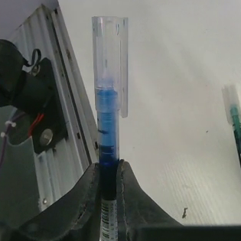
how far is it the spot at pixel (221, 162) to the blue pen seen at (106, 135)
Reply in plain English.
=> About 210 millimeters apart.
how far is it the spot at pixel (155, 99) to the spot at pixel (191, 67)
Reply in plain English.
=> About 60 millimeters apart.
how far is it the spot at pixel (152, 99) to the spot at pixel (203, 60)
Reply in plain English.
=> About 80 millimeters apart.
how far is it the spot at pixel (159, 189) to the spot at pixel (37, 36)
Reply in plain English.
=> About 475 millimeters apart.
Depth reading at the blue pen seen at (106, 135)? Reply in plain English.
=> It's about 135 millimeters away.
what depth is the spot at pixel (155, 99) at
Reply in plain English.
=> Approximately 397 millimeters.
